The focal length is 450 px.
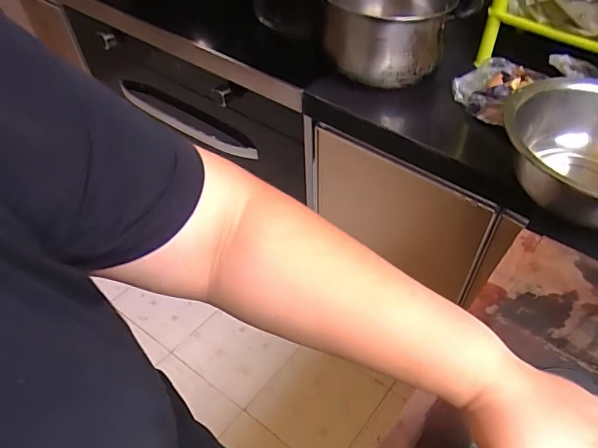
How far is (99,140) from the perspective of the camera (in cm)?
25.2

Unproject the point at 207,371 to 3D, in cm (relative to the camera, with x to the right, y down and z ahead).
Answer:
(-26.7, 44.2, 134.5)

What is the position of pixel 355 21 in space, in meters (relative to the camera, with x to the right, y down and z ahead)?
(0.101, -0.346, 0.797)

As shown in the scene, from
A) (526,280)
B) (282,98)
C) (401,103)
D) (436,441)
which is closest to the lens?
(436,441)

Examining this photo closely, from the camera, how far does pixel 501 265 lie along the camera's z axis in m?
0.540

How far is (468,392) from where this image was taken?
0.833 feet

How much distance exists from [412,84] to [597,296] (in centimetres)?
51.8

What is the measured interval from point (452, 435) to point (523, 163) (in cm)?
40.9

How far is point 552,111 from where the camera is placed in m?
0.717

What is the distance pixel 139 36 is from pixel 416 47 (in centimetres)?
70.5

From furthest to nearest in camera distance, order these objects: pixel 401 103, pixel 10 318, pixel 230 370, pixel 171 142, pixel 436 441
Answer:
pixel 230 370 > pixel 401 103 > pixel 436 441 > pixel 171 142 > pixel 10 318

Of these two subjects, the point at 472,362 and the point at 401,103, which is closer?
the point at 472,362

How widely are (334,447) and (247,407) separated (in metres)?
0.273

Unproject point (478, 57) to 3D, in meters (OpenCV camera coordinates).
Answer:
(0.390, -0.357, 0.961)

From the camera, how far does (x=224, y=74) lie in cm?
104.2

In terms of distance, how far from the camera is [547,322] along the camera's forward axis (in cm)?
48.5

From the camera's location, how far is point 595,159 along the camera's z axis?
0.715 meters

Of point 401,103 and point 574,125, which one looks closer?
point 574,125

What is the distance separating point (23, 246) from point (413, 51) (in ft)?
2.466

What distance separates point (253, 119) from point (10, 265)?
3.023 feet

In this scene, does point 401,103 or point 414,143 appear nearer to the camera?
point 414,143

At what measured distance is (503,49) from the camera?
935mm

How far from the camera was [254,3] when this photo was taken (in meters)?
1.102
